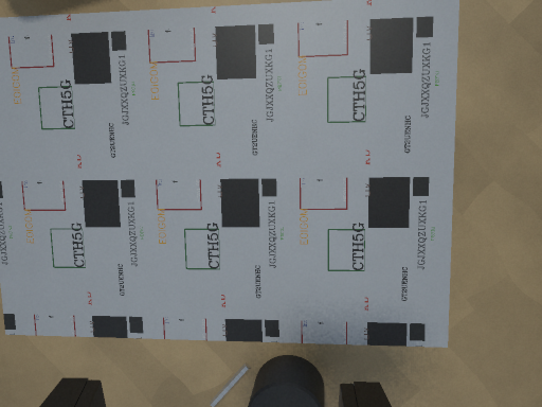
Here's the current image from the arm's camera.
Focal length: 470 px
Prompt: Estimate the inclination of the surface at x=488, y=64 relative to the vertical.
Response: 90°

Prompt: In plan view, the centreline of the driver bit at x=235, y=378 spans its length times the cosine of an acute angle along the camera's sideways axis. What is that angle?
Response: 50°

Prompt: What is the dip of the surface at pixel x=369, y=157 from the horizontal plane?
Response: 0°

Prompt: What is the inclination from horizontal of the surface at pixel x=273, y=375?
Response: 90°

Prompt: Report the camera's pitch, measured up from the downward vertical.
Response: 10°

